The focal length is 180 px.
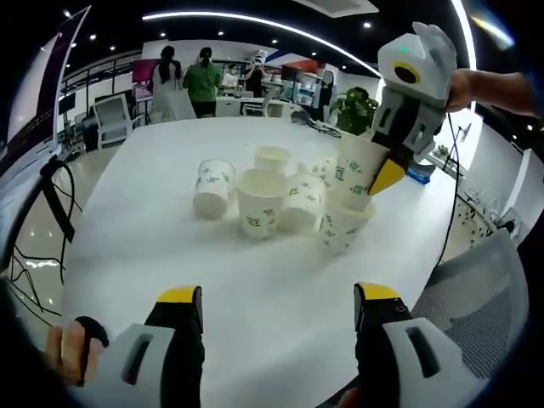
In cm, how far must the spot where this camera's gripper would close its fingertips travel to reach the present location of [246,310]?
8.4

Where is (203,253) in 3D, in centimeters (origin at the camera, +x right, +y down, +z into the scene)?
(-9.8, 6.7, 21.9)

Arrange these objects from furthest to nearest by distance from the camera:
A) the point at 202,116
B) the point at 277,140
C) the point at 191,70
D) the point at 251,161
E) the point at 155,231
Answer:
the point at 202,116, the point at 191,70, the point at 277,140, the point at 251,161, the point at 155,231

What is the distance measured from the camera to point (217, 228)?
0.855 ft

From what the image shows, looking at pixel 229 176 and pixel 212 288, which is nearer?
pixel 212 288

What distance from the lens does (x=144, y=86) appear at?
1.676 metres

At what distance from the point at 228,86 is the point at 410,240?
4268 millimetres

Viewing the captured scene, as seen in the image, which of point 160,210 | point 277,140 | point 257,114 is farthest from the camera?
point 257,114

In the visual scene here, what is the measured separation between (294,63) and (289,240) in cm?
600.7

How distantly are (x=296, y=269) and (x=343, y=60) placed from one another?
6.270 metres

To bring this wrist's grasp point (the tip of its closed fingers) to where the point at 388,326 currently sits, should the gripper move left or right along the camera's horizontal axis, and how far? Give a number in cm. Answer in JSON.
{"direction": "right", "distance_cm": 5.2}

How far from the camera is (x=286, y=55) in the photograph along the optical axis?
411.9 centimetres

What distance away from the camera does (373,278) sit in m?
0.220

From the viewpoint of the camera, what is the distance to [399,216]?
368 millimetres

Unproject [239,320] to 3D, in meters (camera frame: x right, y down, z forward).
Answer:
(-0.040, 0.123, 0.157)

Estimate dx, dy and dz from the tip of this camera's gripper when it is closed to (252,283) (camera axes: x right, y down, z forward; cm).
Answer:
(-2.6, 4.5, 7.3)

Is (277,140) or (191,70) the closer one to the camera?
(277,140)

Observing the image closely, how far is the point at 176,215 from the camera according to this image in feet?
0.874

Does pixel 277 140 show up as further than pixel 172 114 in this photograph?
No

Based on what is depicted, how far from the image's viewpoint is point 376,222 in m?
0.336

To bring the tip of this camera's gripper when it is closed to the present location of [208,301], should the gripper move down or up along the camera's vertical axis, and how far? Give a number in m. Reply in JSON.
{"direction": "down", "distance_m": 0.059}

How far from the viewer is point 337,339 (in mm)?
147

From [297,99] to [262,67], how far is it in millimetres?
1706

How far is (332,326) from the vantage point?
0.525 feet

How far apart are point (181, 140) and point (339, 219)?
61.0 centimetres

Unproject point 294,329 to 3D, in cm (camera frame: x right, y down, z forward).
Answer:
(1.9, 13.4, 15.6)

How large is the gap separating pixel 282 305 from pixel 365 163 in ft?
0.597
